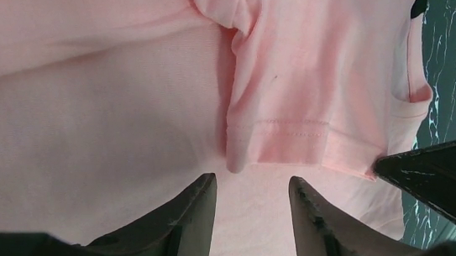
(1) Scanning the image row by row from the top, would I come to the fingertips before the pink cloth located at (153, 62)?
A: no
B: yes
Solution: A
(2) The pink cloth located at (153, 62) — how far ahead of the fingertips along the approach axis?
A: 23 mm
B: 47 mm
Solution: A
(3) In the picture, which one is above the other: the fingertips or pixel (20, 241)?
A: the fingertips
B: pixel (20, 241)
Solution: A
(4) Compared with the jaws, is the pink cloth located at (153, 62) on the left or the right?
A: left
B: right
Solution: A
